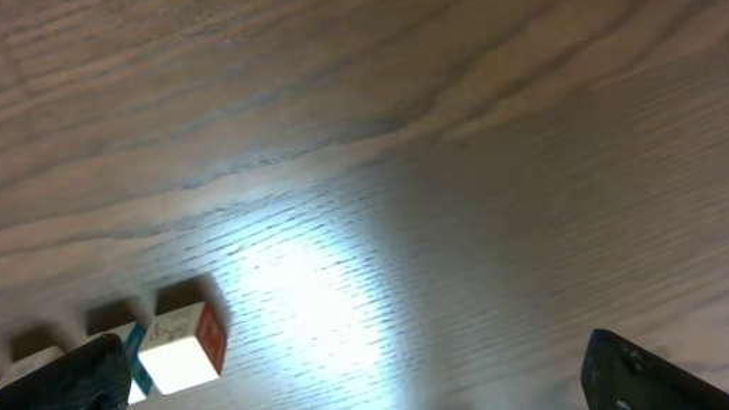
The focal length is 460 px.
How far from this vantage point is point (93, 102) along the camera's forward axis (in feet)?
0.656

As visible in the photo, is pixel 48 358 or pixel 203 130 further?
pixel 48 358

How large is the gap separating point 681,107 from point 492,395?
0.653ft

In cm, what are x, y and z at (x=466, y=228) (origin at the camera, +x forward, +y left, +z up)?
(24.8, -5.4, -1.3)

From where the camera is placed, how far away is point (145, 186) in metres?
0.217

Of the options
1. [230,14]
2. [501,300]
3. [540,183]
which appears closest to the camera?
[230,14]

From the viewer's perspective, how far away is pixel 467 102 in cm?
22.2

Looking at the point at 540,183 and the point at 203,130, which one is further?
the point at 540,183

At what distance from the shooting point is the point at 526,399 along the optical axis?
30.3 cm

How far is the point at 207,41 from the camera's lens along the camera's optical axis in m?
0.197

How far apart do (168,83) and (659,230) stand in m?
0.272

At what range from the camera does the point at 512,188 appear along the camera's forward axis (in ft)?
0.795

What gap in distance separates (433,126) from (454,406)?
18.6 cm

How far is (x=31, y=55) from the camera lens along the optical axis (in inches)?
7.46

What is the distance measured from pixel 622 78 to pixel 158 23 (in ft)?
0.714

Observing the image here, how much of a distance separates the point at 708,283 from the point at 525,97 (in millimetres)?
175

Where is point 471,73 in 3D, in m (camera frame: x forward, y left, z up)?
(0.217, -0.050, 0.062)

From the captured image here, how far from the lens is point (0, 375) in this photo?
0.247 metres

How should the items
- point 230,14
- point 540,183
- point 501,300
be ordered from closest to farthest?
point 230,14, point 540,183, point 501,300

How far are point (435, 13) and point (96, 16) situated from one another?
0.146 metres

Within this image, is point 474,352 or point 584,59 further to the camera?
point 474,352

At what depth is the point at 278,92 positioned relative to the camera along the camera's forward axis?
20.9 cm

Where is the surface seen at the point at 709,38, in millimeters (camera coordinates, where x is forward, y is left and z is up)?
(224, -166, 80)
